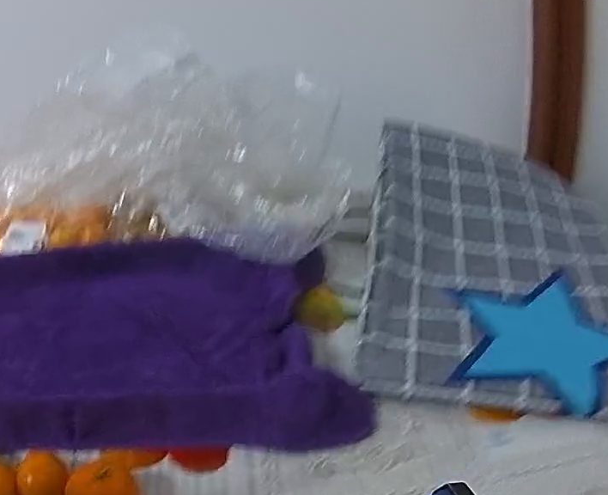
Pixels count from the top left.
- Estimate the real-world distance between the surface at (322, 148) and the surface at (73, 311).
A: 54.6 cm B: 25.9 cm C: 5.8 cm D: 12.3 cm
- B
- Estimate the real-world distance between the surface at (223, 228) and the surface at (489, 412).
A: 27.4 cm B: 46.3 cm C: 16.3 cm
- A
- Estimate the real-world distance between the surface at (76, 78) and the surface at (234, 238).
A: 29.0 cm B: 60.7 cm
- A
- The surface at (73, 311) or the surface at (76, 78), farther from camera?
A: the surface at (73, 311) B: the surface at (76, 78)
- B
